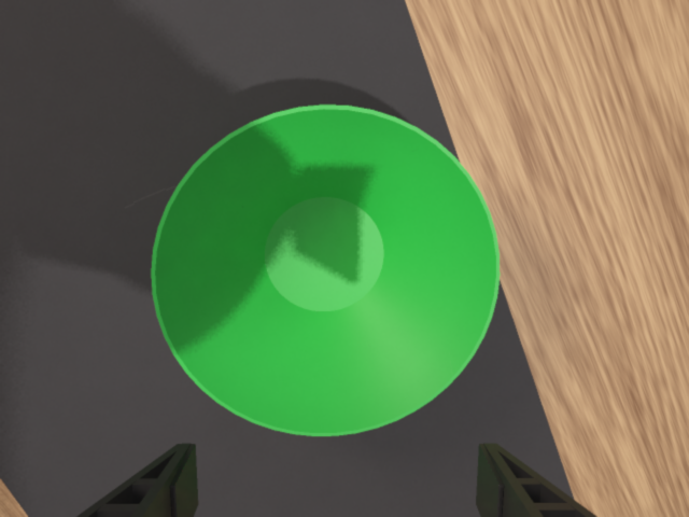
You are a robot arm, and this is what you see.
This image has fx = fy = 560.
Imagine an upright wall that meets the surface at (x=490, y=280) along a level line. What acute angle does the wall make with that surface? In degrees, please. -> 39
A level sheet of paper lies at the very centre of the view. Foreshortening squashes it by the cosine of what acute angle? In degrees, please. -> 17
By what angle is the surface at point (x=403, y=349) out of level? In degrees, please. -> 45
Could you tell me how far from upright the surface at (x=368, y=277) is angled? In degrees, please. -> 90
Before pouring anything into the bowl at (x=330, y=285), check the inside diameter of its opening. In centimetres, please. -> 12.2
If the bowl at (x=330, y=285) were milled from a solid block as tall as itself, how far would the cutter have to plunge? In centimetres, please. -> 3.7
